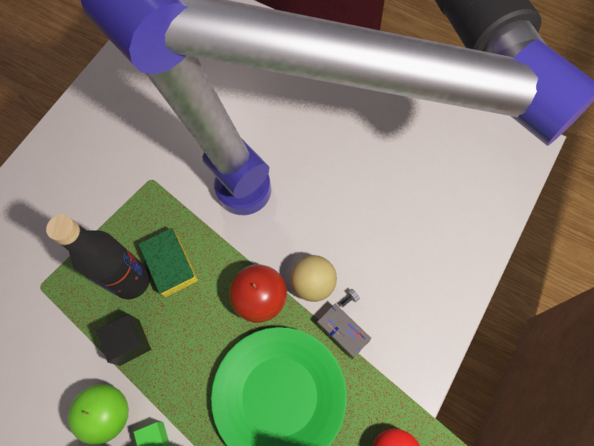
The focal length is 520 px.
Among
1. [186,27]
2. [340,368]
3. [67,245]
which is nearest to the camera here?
[186,27]

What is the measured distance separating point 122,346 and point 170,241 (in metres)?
0.17

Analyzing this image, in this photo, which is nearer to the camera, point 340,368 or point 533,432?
point 340,368

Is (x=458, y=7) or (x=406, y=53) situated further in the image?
(x=458, y=7)

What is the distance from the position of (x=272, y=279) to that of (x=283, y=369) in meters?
0.13

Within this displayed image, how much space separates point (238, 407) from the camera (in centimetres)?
71.5

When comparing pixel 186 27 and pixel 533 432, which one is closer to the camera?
pixel 186 27

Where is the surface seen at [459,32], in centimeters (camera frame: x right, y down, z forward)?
(16.6, -19.4, 53.2)

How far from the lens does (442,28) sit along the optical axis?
80.79 inches

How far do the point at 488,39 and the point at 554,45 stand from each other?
1772 mm

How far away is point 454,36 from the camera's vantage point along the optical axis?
6.679 feet

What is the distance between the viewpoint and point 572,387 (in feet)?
3.51

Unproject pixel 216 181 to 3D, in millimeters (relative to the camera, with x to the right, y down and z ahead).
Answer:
(-125, -65, 808)

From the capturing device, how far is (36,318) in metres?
0.78

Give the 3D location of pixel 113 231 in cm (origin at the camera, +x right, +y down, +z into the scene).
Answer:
(-29.0, 1.3, 82.3)

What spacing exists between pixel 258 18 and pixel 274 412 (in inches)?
20.24

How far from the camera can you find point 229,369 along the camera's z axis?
2.376 feet

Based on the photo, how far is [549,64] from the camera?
17.92 inches

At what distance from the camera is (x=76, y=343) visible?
763 mm

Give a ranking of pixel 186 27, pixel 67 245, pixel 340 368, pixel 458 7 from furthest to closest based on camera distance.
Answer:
pixel 340 368
pixel 67 245
pixel 458 7
pixel 186 27

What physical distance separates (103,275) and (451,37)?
179.6 cm

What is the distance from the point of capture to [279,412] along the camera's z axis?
713mm

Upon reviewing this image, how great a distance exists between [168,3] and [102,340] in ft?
1.58
